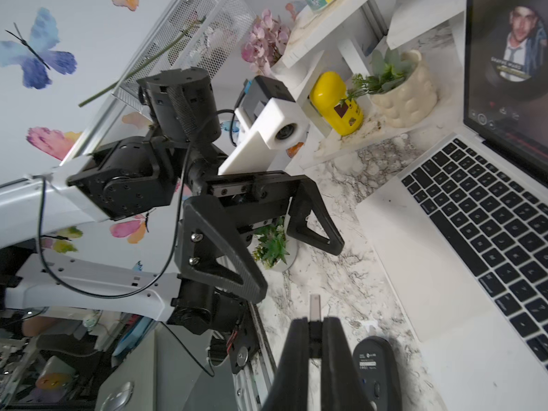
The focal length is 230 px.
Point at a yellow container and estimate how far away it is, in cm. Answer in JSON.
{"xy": [343, 116], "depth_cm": 48.7}
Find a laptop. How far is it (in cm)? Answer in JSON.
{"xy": [503, 229], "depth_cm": 26.9}
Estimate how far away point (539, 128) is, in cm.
24.6
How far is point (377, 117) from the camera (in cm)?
49.3
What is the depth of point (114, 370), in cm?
70.9
